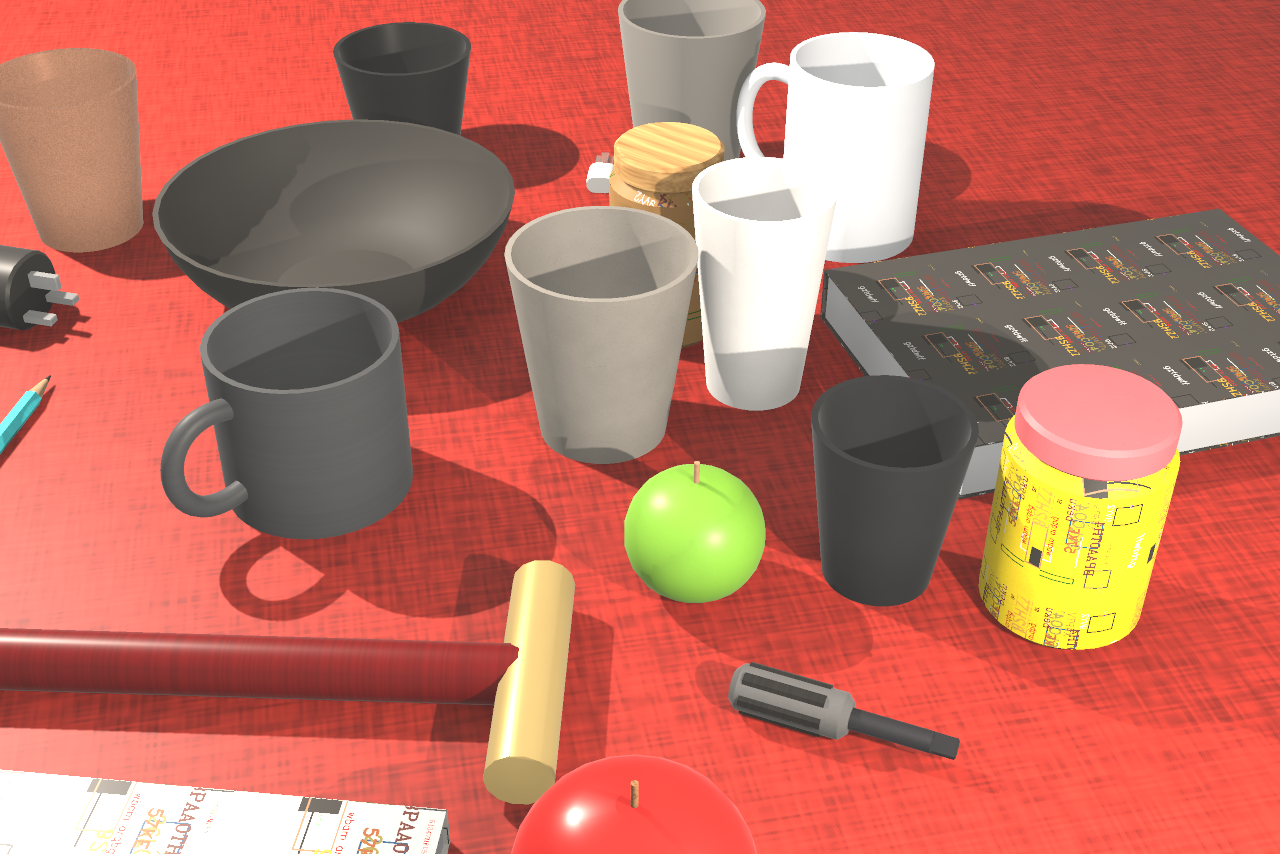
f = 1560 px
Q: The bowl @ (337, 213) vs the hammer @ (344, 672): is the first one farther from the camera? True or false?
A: true
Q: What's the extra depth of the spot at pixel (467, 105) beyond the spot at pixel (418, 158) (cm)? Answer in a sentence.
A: Taking the spot at pixel (418, 158) as the reference, the spot at pixel (467, 105) is farther away by 16.4 cm.
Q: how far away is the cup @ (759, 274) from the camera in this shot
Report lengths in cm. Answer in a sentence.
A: Measured from the camera, the cup @ (759, 274) is 74.4 cm away.
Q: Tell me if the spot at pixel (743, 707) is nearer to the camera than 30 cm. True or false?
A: false
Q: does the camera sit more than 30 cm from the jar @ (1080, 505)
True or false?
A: true
